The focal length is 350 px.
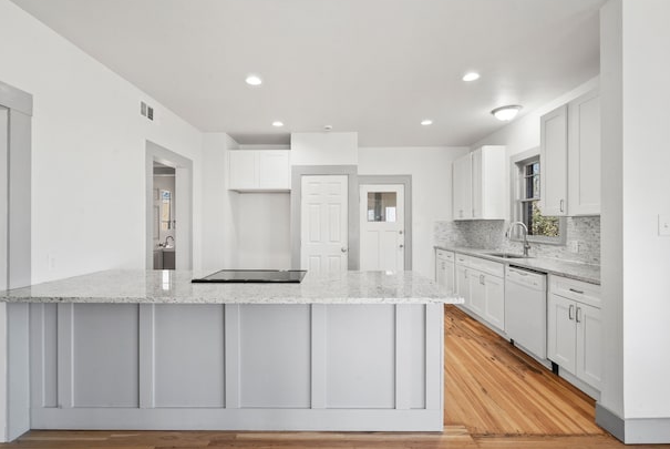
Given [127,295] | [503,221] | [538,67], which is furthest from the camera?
[503,221]

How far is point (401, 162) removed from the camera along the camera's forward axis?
18.9 feet

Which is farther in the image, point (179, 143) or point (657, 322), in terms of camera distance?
point (179, 143)

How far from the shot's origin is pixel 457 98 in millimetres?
3507

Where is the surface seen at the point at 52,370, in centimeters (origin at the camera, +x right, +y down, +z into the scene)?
(-172, 89, 212)

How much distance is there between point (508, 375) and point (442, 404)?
1.15 m

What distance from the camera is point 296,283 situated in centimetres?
222

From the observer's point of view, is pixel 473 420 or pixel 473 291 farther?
pixel 473 291

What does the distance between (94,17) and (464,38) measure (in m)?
2.34

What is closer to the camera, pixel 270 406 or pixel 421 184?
pixel 270 406

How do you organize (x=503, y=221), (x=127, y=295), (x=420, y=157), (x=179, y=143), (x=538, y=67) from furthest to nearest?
1. (x=420, y=157)
2. (x=503, y=221)
3. (x=179, y=143)
4. (x=538, y=67)
5. (x=127, y=295)

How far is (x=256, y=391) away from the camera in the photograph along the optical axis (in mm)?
2145

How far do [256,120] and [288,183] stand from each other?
998 millimetres

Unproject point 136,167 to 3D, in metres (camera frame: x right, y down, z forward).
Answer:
(-1.79, -0.51, 3.14)

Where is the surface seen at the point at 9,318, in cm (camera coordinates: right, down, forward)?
(-187, 54, 201)

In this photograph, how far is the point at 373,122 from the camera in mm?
4306

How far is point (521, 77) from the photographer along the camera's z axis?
3000mm

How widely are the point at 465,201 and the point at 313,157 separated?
2304 millimetres

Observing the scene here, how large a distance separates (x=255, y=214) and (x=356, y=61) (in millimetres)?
3246

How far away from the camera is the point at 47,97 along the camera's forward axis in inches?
86.6

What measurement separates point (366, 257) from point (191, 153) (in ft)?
10.0

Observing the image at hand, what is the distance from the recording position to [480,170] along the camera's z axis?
4695 mm

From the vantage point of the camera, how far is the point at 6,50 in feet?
6.33
